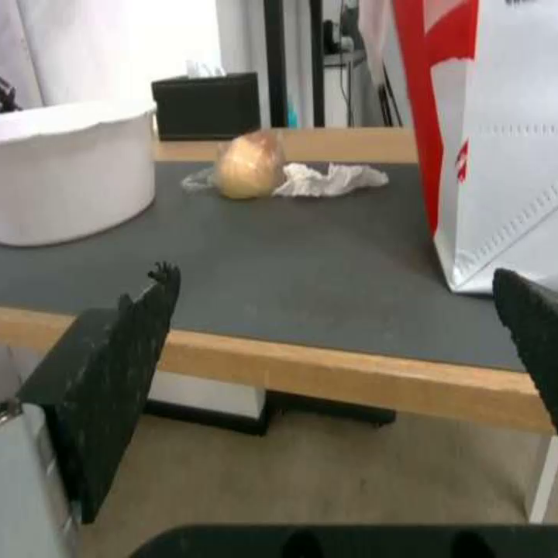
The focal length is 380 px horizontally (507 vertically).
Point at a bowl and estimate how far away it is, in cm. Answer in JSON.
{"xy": [50, 170], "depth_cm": 38.0}
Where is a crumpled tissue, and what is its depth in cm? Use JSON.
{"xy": [329, 180], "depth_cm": 47.7}
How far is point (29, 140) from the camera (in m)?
0.358
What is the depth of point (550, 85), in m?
0.237
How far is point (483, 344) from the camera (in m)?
0.250
